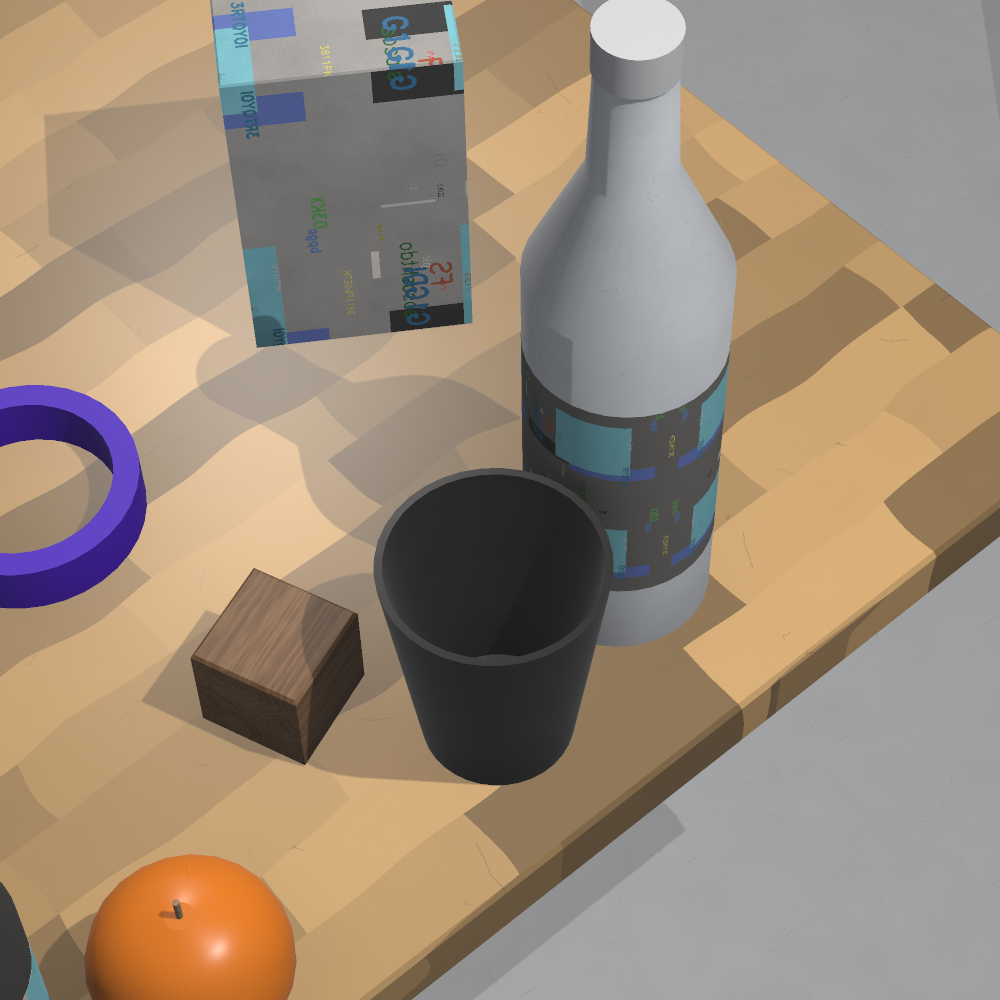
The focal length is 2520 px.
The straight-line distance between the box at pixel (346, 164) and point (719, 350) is 8.2 in.
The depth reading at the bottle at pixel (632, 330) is 33.8 in.
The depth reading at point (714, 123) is 46.6 in.
